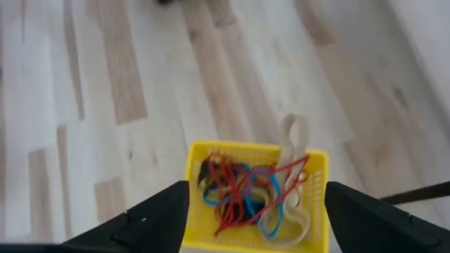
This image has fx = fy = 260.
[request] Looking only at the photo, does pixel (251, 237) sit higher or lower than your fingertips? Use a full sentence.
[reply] Pixel (251, 237) is lower in the photo.
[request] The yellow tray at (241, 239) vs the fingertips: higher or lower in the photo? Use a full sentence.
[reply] In the photo, the yellow tray at (241, 239) appears lower than the fingertips.
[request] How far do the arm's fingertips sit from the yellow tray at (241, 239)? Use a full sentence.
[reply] Right now, the yellow tray at (241, 239) is 0.217 m from the gripper tips.
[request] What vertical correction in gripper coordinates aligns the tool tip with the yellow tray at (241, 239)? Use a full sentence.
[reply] The TCP, moving up or down in the tool frame to center on the yellow tray at (241, 239), needs to go 0.154 m down.
